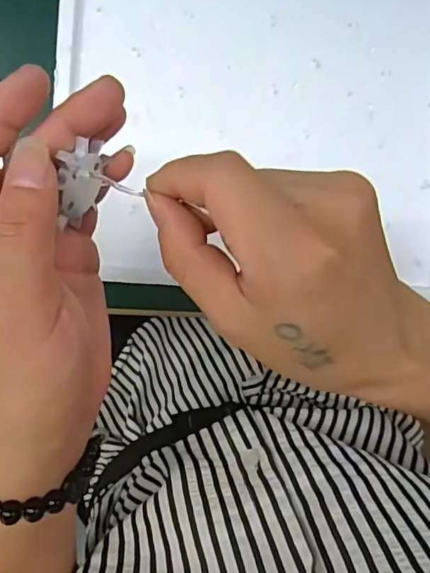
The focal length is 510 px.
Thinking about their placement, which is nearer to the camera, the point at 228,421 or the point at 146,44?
the point at 146,44

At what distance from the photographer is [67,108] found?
0.193 m

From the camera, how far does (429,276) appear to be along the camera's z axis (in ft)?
1.161

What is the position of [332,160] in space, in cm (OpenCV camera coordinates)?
(7.9, -8.5, 34.3)

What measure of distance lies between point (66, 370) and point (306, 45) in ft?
0.870

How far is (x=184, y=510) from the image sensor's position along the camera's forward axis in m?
0.311

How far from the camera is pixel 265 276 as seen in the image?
17.4cm

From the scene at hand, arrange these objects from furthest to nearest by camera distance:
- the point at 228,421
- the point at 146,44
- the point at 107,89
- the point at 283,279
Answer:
the point at 228,421 → the point at 146,44 → the point at 107,89 → the point at 283,279

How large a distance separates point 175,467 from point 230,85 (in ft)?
0.826

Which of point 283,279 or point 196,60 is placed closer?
point 283,279

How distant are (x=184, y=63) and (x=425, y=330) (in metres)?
0.224

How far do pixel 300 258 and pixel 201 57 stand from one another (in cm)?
22.0

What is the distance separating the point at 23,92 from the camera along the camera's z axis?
18.7 centimetres

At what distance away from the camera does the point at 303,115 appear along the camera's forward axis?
13.30 inches

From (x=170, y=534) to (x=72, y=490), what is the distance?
92 millimetres

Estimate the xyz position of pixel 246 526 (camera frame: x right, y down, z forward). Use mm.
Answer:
(18, 134, 298)

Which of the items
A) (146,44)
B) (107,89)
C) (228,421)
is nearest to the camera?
(107,89)

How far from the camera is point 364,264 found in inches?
7.07

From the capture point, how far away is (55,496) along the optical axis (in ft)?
0.768

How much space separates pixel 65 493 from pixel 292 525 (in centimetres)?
12.6

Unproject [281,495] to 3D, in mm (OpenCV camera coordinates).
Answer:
(38, 120, 309)

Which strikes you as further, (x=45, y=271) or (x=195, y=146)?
(x=195, y=146)

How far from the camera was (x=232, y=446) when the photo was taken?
0.356 meters
